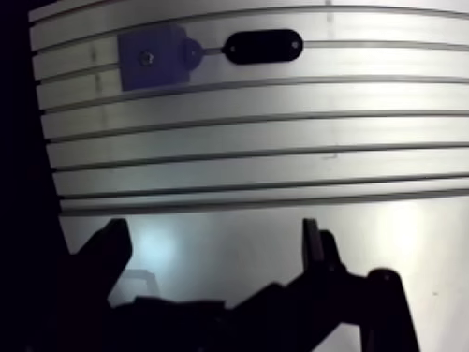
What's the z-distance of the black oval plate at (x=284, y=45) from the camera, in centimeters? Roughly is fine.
The black oval plate at (x=284, y=45) sits about 45 cm away.
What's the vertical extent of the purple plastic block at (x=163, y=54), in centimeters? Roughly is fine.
I'd say 7 cm.
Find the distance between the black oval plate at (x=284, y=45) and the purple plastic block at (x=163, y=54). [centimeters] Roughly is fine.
Roughly 16 cm in a straight line.
